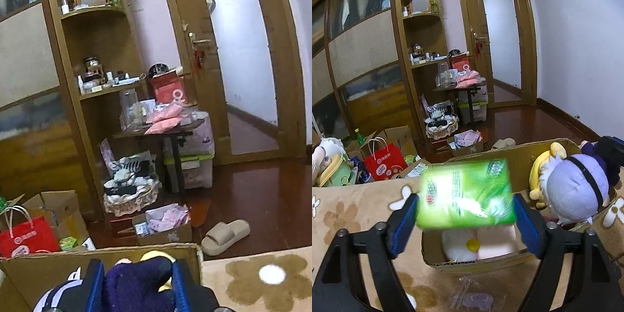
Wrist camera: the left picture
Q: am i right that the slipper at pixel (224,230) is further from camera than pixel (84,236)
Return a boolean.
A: False
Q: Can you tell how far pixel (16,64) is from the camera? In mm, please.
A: 1125 millimetres
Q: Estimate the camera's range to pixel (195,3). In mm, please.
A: 1562 millimetres
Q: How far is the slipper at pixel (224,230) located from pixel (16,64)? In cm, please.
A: 129 centimetres
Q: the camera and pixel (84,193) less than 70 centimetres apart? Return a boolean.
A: False
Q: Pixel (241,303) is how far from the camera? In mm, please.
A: 250 millimetres
